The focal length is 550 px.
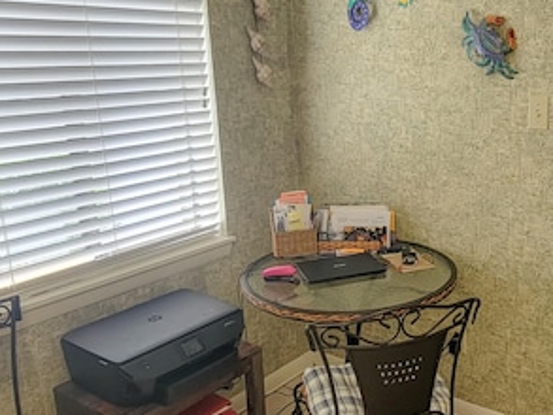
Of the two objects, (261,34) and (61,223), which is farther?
(261,34)

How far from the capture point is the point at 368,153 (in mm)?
2385

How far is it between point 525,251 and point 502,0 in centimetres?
94

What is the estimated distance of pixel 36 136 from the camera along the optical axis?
1910 mm

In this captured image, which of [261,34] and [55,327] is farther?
[261,34]

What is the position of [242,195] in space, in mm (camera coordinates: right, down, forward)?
(-128, -58, 2490)

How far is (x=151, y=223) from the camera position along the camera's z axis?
226 centimetres

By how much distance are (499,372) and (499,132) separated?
994 millimetres

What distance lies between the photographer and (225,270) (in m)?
2.48

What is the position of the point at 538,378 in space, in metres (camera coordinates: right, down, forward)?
(1.03, 0.68, 2.03)

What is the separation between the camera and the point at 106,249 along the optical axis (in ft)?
7.08

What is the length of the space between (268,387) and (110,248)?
1.08 metres

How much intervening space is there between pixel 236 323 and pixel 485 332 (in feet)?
3.26

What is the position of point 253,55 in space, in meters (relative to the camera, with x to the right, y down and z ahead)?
(-0.08, -0.66, 2.41)

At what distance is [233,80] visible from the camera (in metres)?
2.36

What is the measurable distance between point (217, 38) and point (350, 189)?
86 cm

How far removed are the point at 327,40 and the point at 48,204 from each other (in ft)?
4.14

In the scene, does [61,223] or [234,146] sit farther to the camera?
[234,146]

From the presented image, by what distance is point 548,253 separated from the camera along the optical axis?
1.88 meters

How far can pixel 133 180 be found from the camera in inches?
85.7

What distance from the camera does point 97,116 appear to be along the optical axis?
203 centimetres
